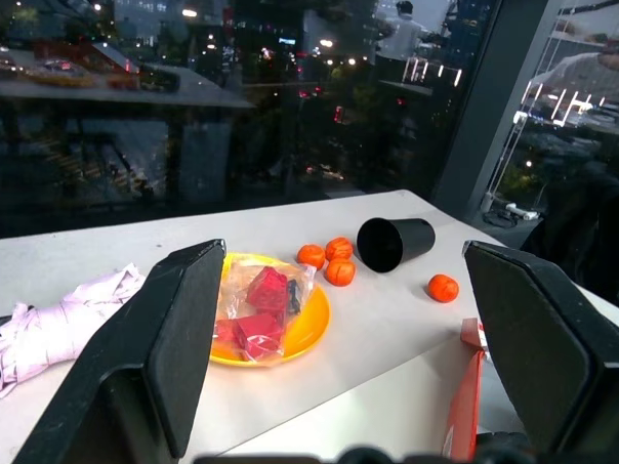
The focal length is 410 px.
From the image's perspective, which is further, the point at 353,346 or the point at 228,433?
the point at 353,346

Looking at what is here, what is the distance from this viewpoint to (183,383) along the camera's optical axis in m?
0.073

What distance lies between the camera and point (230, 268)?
1.658 ft

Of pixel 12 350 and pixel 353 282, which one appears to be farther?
pixel 353 282

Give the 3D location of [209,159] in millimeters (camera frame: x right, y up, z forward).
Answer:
(-267, 196, 1097)

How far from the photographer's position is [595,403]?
2.44 inches

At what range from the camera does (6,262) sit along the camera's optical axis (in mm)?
485

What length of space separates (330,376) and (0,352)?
0.287 meters

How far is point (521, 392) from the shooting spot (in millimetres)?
78

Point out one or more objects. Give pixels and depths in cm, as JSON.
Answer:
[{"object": "yellow plate", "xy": [301, 331], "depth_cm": 45.5}]

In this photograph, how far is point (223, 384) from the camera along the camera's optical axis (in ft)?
1.229

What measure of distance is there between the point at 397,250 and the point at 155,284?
594 mm

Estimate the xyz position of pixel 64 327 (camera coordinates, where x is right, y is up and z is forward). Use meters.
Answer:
(-0.215, -0.084, 0.356)

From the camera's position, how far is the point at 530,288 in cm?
7.6

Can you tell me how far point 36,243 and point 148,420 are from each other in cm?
57.4

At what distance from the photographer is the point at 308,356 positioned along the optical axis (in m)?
0.430

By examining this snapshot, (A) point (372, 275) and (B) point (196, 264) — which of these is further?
(A) point (372, 275)

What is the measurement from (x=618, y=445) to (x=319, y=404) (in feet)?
1.134
